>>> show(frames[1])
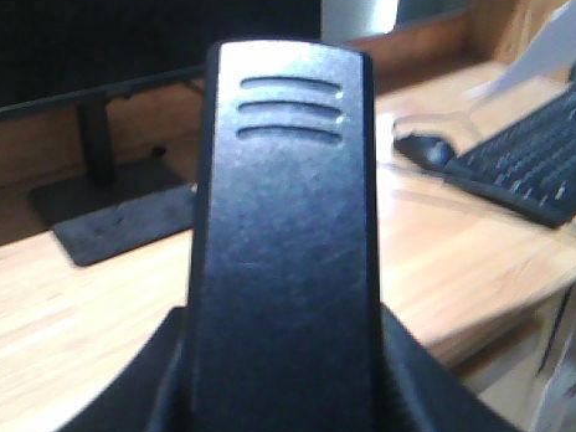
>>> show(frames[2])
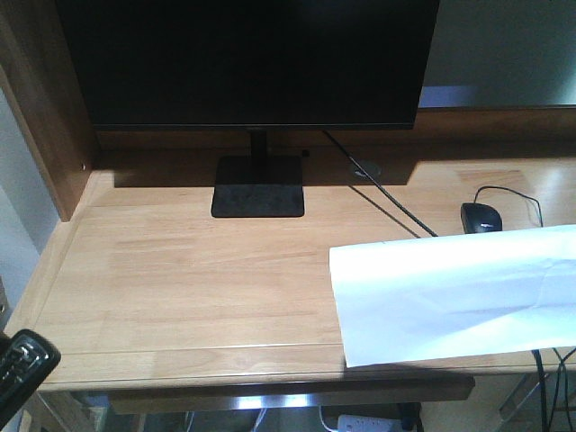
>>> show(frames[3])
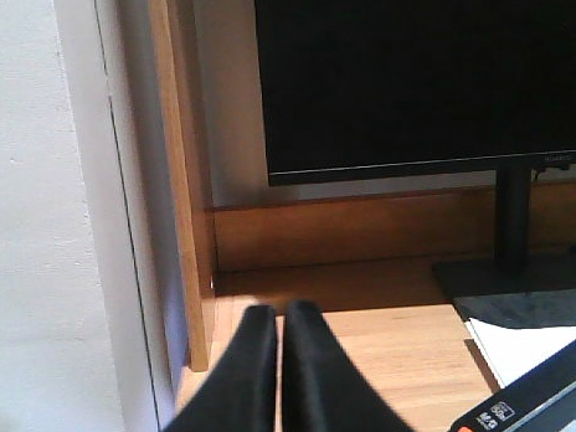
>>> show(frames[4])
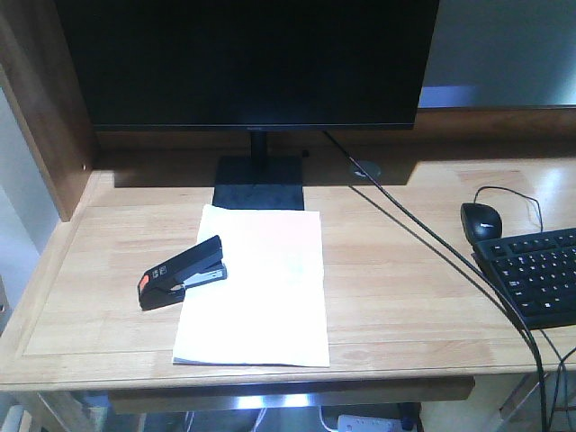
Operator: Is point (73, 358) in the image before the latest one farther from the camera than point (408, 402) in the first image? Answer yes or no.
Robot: Yes
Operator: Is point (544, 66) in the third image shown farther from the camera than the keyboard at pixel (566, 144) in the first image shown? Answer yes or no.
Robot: No
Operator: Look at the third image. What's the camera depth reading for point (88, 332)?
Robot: 53.3 centimetres
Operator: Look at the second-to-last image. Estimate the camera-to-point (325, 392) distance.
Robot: 8.5 centimetres
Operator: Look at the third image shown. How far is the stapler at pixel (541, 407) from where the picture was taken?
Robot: 37.5 centimetres
